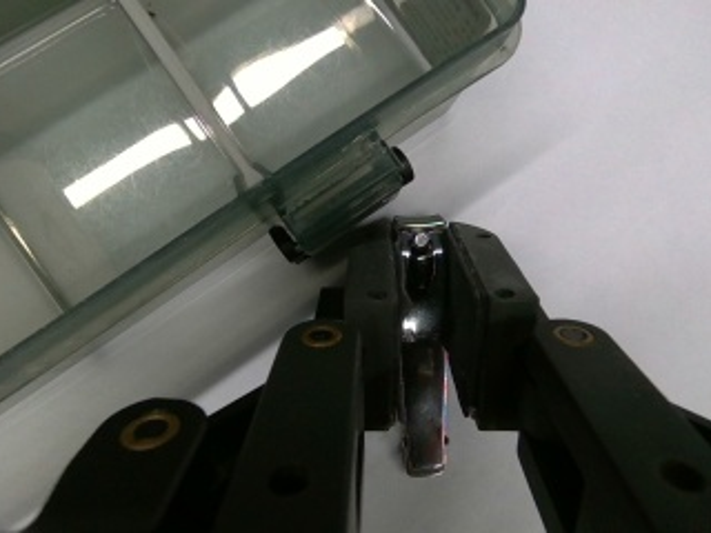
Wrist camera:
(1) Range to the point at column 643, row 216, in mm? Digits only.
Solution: 113
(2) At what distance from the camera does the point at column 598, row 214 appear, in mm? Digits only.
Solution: 113
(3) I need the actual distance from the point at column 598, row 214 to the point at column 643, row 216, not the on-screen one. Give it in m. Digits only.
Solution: 0.012
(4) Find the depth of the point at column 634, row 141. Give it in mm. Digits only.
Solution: 114
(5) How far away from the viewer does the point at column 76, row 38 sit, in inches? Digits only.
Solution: 4.2
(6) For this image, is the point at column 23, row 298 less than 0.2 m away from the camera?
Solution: Yes.
